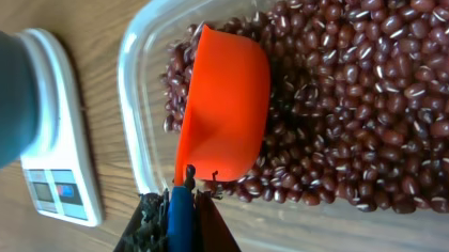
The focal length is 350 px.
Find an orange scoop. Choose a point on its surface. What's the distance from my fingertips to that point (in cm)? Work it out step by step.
Where the fingertips would meet: pixel (187, 213), depth: about 9.5 cm
Orange scoop: pixel (226, 113), depth: about 12.1 cm
Ahead = object depth - fingertip depth = 12.1 - 9.5 = 2.6 cm
Right of the fingertips: about 1.3 cm
Down from the fingertips: about -2.5 cm
Total distance = sqrt(ahead^2 + right^2 + down^2) = sqrt(2.6^2 + 1.3^2 + (-2.5)^2) = 3.8 cm
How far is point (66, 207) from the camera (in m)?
0.381
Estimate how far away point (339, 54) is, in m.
0.139
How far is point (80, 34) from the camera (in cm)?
35.4
